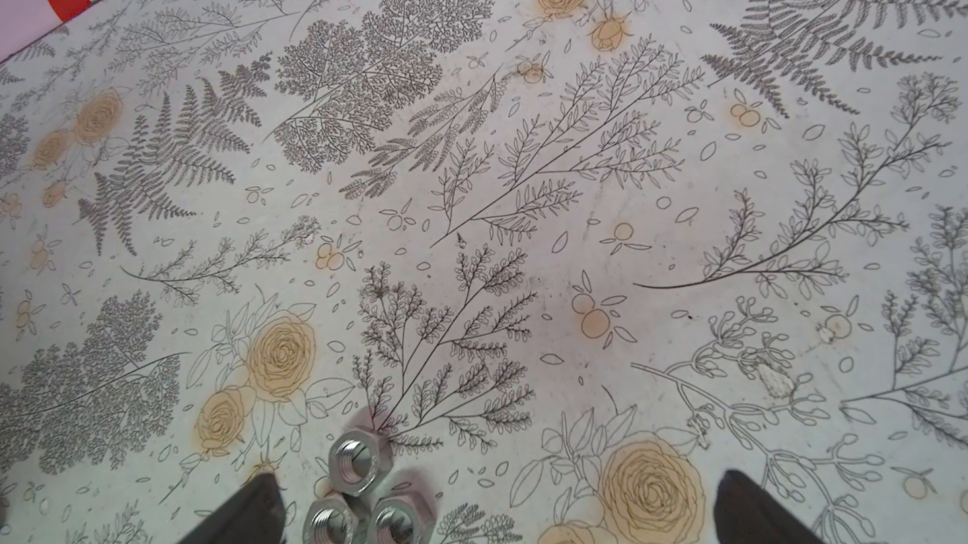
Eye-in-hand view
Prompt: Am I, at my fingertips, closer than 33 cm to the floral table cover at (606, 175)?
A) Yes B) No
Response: A)

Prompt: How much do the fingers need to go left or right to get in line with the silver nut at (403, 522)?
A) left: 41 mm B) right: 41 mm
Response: A)

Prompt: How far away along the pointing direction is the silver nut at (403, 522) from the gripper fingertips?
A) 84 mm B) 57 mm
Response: B)

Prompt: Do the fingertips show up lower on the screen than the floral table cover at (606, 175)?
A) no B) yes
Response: B)

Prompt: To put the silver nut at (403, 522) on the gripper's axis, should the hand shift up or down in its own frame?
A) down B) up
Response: A)

